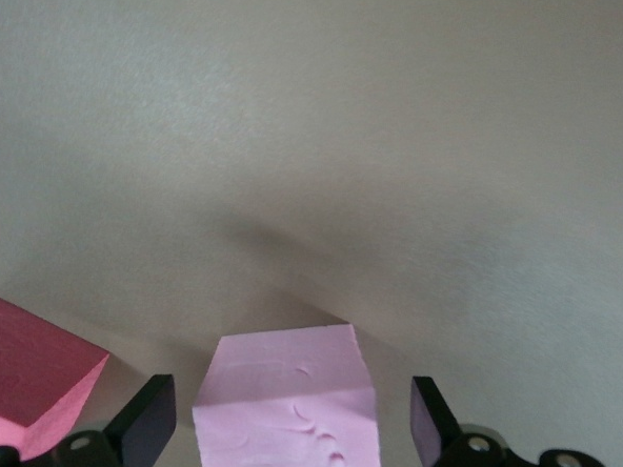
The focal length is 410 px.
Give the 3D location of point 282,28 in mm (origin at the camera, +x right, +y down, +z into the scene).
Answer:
(-12, -86, 174)

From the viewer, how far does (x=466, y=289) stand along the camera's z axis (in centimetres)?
19.4

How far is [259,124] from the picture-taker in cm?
18.0

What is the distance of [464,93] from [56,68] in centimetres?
17.5

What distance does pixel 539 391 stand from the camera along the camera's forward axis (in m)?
0.204

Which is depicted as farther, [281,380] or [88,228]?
[88,228]

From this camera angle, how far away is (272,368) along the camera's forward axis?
158 mm

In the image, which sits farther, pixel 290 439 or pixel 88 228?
pixel 88 228

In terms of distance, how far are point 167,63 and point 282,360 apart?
0.437ft

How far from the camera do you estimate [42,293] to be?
0.619 feet

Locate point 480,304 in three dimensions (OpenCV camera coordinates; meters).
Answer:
(0.082, 0.035, 0.196)

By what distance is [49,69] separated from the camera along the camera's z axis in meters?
0.174

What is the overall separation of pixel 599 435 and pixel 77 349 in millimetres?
266

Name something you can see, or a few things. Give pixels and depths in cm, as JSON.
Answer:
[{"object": "red block", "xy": [31, 372], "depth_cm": 16.1}]

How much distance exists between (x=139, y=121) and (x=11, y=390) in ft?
0.380

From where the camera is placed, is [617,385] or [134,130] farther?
[617,385]

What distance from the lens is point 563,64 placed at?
18.0cm

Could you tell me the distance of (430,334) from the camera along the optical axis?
0.197 m
